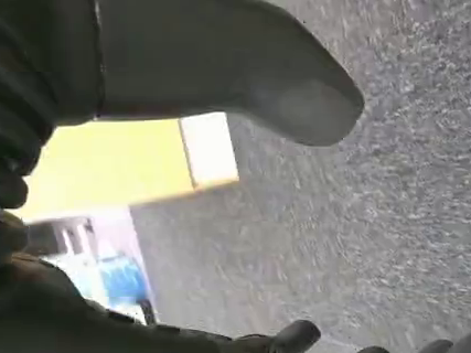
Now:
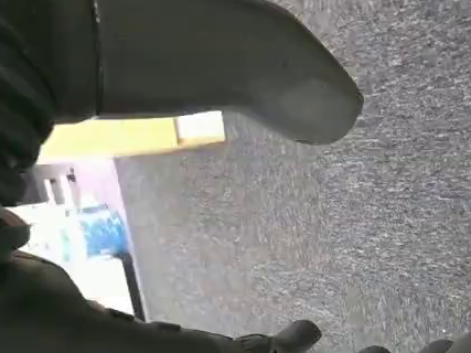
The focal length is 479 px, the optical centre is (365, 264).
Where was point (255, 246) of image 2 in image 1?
[275, 283]
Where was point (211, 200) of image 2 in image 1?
[227, 240]
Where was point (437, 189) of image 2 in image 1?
[460, 211]
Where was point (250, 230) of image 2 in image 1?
[269, 267]
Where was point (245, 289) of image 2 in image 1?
[267, 327]
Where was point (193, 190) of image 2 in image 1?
[209, 232]
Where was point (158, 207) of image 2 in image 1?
[175, 252]
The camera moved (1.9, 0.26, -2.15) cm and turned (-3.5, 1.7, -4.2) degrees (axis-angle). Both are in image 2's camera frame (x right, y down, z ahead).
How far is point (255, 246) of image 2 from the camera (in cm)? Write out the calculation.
In image 1: (275, 283)
Lens distortion: small
Without the rotation = (275, 283) rotated by (3.5, -1.7, 4.2) degrees = (260, 247)
Shift in x = 260 − 255 = 5 px, too small to triangulate
Depth by eye ≈ 133.1 cm
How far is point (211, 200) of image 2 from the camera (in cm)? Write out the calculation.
In image 1: (227, 240)
Lens distortion: small
Without the rotation = (227, 240) rotated by (3.5, -1.7, 4.2) degrees = (214, 199)
Shift in x = 214 − 211 = 3 px, too small to triangulate
Depth by eye ≈ 147.8 cm
